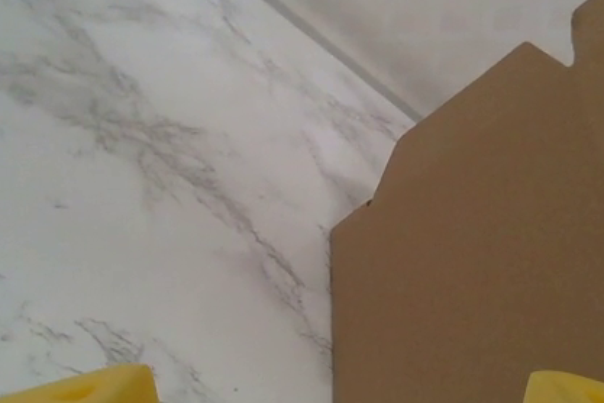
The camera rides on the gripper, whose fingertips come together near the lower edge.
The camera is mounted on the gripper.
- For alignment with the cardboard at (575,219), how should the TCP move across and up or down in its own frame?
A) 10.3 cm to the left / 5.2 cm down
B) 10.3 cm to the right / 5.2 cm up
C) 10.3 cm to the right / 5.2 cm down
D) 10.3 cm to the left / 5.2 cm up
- C
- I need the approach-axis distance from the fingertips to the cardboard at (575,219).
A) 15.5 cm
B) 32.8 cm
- A
